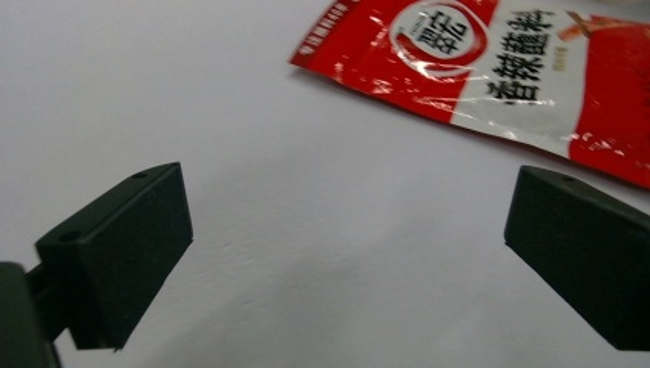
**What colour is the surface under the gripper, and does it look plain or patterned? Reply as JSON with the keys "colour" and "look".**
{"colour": "white", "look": "plain"}

**How far apart are the surface at (267, 307) and the packet at pixel (506, 69) in real space, point to point?**
19.0cm

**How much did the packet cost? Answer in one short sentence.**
I can't tell what the packet cost from the photo.

**i need the depth for the packet at pixel (506, 69)**
19.9cm

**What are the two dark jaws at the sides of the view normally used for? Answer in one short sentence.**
They are normally used for gripping and holding objects.

